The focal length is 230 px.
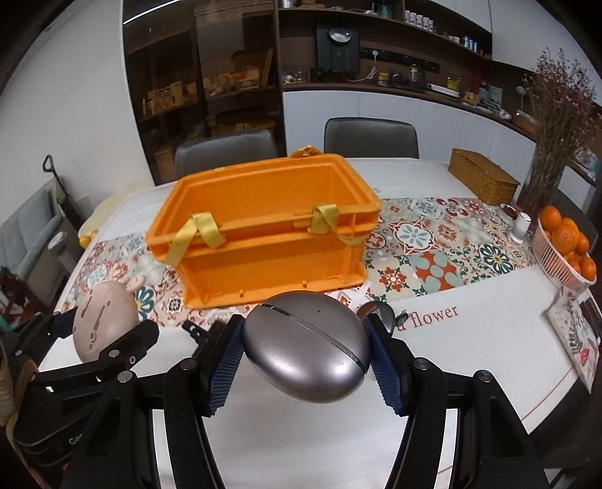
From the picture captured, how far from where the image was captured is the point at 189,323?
0.262 meters

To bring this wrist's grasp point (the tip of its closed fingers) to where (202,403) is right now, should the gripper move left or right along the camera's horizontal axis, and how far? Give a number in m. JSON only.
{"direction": "left", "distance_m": 0.034}

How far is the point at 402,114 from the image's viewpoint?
104.3 centimetres

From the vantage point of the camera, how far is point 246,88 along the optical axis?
99.2 centimetres

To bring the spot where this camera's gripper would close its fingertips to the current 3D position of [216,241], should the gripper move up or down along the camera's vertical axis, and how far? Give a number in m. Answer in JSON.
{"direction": "up", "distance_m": 0.056}

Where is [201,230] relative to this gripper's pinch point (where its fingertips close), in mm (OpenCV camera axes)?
(-111, -67, 101)

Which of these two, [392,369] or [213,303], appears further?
[213,303]

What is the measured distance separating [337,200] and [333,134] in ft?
1.608

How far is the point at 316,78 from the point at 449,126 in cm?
87.6

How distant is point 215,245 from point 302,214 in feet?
0.332

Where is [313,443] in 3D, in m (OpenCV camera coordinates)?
(0.010, 0.206, 0.200)

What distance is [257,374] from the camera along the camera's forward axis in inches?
10.38

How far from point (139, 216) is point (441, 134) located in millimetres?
1620

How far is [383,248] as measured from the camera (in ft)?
1.373

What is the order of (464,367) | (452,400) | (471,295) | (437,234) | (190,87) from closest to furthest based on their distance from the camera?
1. (452,400)
2. (464,367)
3. (471,295)
4. (437,234)
5. (190,87)

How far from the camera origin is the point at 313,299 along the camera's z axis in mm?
106

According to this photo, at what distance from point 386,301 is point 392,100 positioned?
118.8 cm

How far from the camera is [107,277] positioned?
1.285ft

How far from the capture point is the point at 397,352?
0.079m

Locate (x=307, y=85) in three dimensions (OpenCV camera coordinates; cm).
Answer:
(1.6, -85.5, 91.0)

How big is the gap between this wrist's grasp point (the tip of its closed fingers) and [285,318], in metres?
0.034

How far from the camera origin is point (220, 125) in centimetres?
125.8

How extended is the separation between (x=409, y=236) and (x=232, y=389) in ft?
1.372

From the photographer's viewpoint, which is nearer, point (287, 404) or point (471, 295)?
point (287, 404)

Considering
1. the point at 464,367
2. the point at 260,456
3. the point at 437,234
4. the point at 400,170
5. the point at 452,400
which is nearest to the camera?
the point at 452,400

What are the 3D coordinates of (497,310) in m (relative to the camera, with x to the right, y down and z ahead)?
(0.340, 0.091, 0.296)

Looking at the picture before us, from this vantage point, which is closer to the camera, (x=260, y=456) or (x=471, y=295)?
(x=260, y=456)
